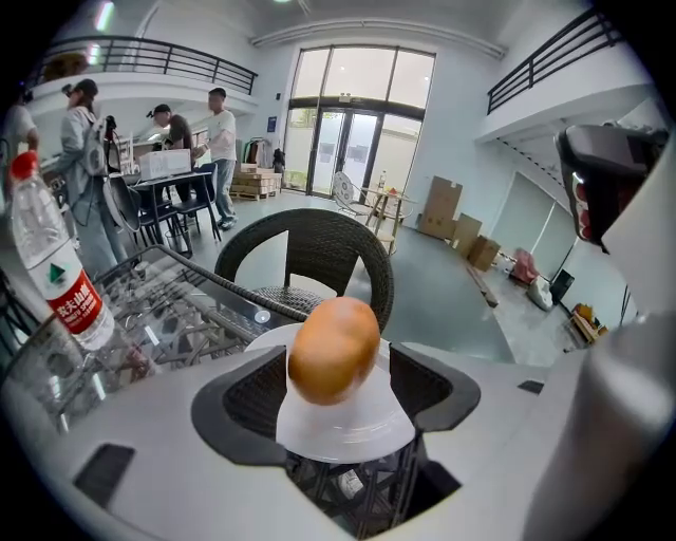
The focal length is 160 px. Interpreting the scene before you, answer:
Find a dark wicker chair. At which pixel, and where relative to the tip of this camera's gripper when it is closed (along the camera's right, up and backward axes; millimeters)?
[307, 254], offset (-125, 111, -484)

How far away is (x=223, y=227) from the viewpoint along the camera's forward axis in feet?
5.79

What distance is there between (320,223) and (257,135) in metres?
4.92

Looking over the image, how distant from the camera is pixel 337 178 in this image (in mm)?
1547

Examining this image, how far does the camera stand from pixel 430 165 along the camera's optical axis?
274.5 centimetres

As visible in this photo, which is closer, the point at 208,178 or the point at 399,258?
the point at 208,178

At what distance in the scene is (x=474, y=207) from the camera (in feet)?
9.12

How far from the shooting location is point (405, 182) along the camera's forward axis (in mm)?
3232

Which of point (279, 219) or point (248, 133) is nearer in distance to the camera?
point (279, 219)

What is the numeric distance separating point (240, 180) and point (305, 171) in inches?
65.62

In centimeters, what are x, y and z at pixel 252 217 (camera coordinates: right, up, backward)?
(-128.9, 78.6, -217.5)

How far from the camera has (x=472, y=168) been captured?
95.93 inches

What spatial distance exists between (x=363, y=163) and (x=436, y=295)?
3331mm

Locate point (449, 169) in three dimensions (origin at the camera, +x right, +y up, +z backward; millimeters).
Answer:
(2319, 2097, -2640)

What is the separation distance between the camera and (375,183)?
3.45 m

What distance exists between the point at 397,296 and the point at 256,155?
4.36 meters

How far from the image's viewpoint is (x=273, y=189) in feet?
10.92

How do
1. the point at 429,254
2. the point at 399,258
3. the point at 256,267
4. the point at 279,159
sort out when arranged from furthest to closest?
the point at 279,159 → the point at 429,254 → the point at 399,258 → the point at 256,267
